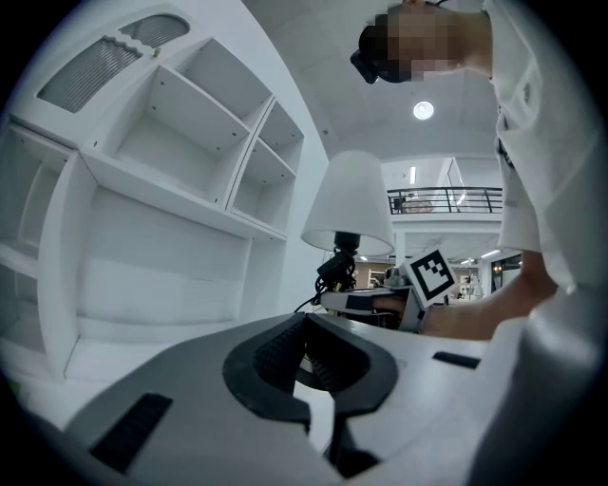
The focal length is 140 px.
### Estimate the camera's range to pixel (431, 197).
11.3 feet

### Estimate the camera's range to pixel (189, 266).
1.6 feet

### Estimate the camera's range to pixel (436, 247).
0.5 feet

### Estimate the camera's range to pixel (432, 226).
9.9 feet

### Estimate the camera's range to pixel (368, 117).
11.5 feet

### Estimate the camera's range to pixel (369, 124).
12.2 feet

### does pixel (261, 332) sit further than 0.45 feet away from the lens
nope

